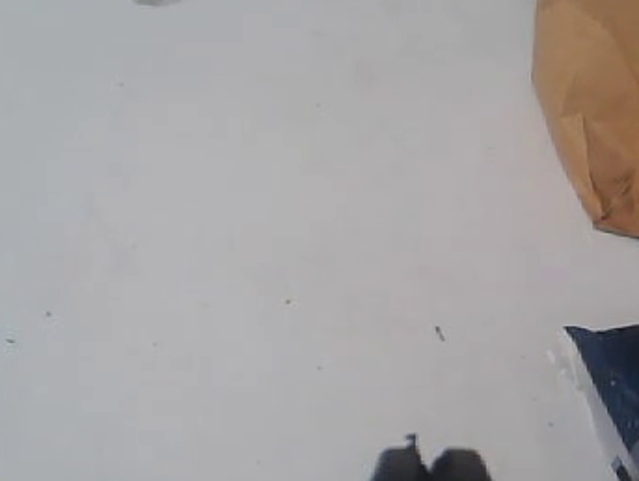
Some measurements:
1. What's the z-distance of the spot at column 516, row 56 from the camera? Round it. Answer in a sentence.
In this image, the depth of the spot at column 516, row 56 is roughly 18 inches.
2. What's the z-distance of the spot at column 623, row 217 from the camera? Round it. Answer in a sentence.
In this image, the depth of the spot at column 623, row 217 is roughly 14 inches.
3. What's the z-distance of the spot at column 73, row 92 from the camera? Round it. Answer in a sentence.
In this image, the depth of the spot at column 73, row 92 is roughly 17 inches.
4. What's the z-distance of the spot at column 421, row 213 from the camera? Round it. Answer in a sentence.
In this image, the depth of the spot at column 421, row 213 is roughly 15 inches.
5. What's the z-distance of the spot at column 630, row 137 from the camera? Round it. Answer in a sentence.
In this image, the depth of the spot at column 630, row 137 is roughly 14 inches.
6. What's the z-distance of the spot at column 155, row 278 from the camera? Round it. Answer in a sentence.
In this image, the depth of the spot at column 155, row 278 is roughly 13 inches.
